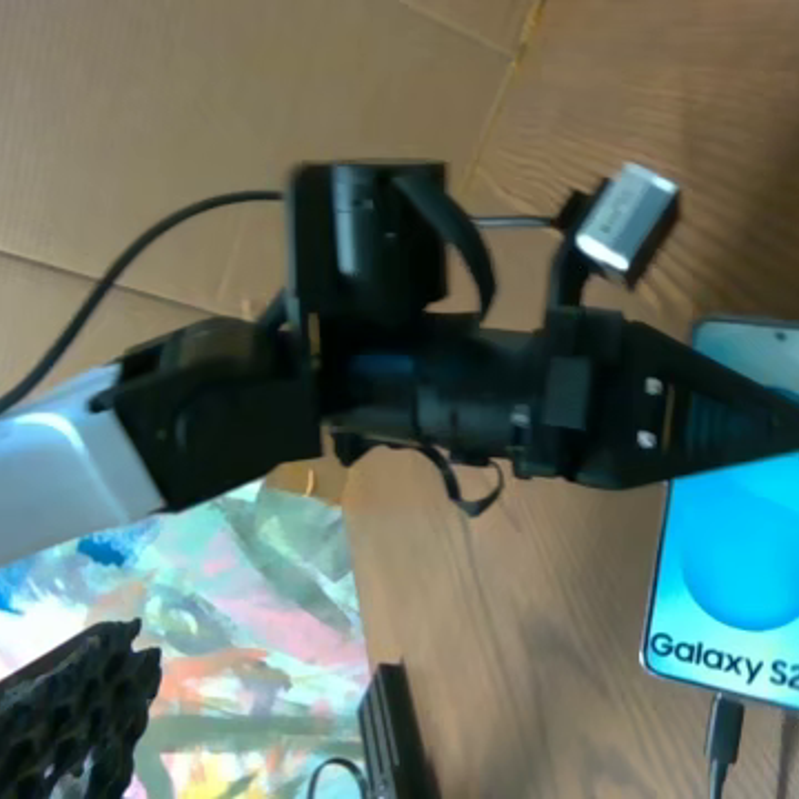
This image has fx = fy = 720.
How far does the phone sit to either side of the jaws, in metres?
Laterally, the phone lies away from the gripper tips by 0.112 metres to the right.

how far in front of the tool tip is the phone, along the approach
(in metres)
The axial distance from the jaws to the phone is 0.165 metres.

